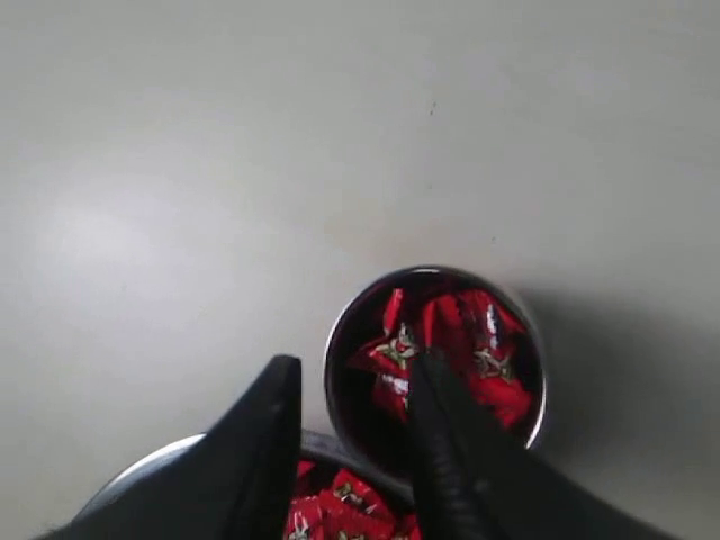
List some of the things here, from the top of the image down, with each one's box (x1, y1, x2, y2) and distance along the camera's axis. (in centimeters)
metal bowl: [324, 266, 547, 483], 17.4 cm
metal bowl: [75, 431, 413, 520], 21.0 cm
red wrapped candy: [331, 469, 394, 522], 21.7 cm

